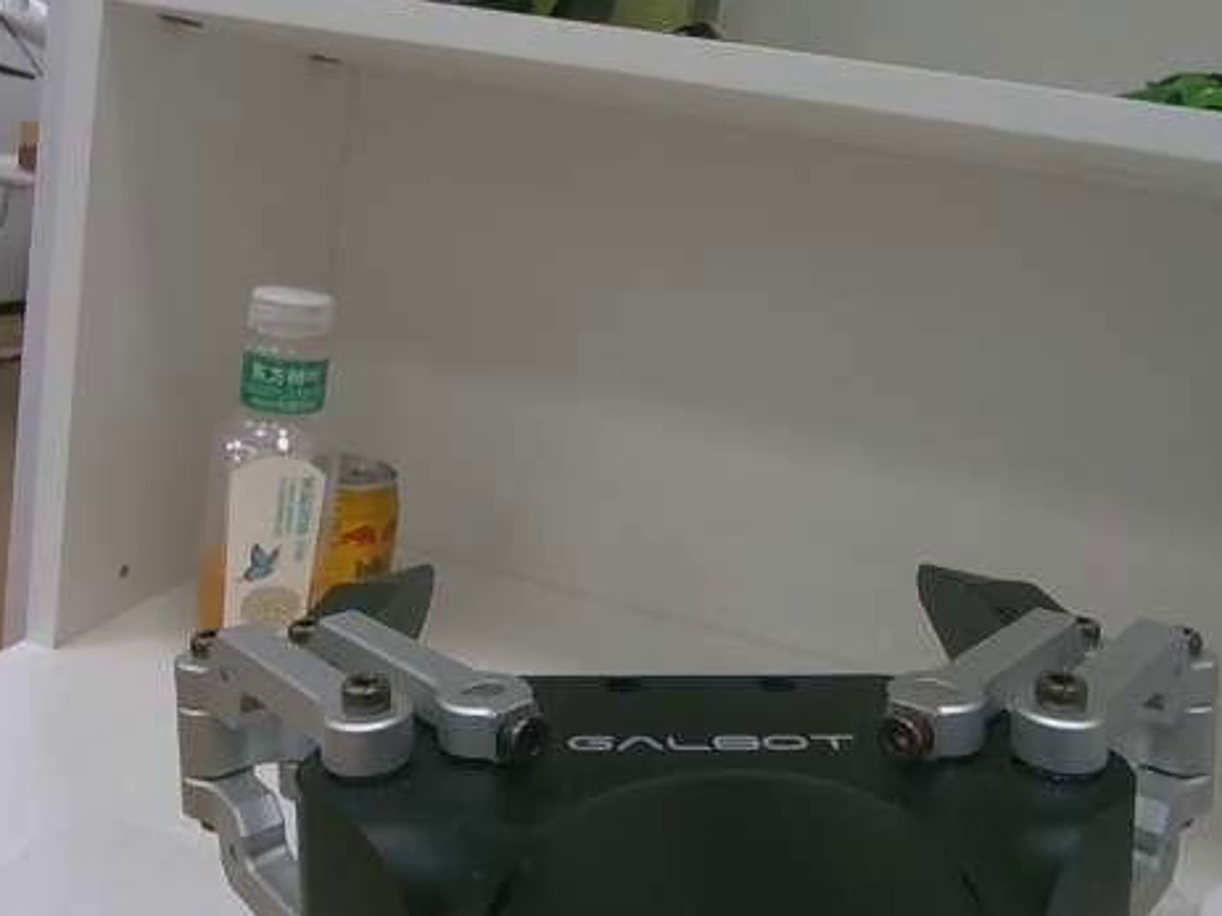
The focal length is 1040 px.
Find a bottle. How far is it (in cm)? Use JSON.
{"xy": [265, 510], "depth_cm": 49.7}
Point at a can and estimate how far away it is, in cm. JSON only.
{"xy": [360, 555], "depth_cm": 59.0}
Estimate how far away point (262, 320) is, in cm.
49.9
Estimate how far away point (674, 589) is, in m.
0.695
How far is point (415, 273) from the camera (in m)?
0.713
